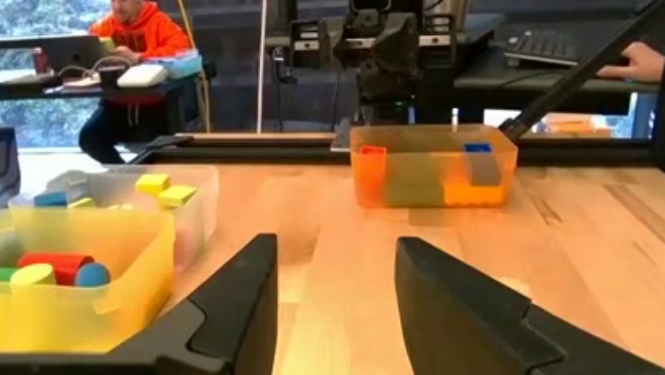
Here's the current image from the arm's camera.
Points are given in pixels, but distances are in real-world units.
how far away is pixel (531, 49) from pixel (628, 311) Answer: 0.814 metres.
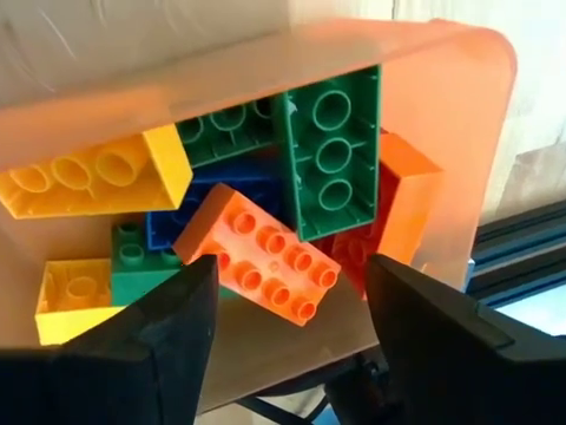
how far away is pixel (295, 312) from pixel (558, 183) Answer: 0.219 metres.
